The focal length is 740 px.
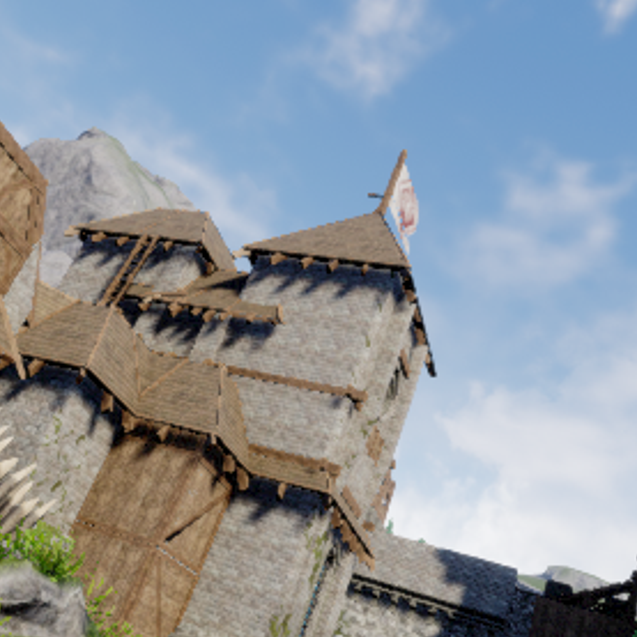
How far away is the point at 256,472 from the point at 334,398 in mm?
3785

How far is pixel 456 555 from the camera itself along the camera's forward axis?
37.1 metres

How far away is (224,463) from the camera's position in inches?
905

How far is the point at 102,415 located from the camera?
2232 centimetres

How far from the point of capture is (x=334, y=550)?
25.6 meters

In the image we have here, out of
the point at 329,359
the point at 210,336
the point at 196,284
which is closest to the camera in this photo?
the point at 329,359

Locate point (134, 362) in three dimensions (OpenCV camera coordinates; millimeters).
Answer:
(-6268, 1586, 24675)

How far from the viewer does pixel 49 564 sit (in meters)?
9.31

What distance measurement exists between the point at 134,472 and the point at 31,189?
885 cm

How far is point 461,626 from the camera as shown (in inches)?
1398

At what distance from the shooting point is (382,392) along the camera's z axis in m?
26.5

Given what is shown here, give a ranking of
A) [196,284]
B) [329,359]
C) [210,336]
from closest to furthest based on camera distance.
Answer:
1. [329,359]
2. [210,336]
3. [196,284]

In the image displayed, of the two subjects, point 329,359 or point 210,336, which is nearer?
point 329,359

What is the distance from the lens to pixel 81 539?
70.0 ft

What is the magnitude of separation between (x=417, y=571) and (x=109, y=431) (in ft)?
68.3

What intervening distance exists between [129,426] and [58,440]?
98.1 inches

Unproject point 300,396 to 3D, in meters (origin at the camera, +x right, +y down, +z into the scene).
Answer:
(-0.70, 2.89, 25.94)

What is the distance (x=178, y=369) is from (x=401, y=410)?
30.7ft

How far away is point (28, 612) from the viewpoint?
9.26 meters

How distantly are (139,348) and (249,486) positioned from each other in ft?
20.3

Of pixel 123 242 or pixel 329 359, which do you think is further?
pixel 123 242

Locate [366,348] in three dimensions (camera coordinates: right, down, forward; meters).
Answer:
(1.68, 1.20, 26.44)
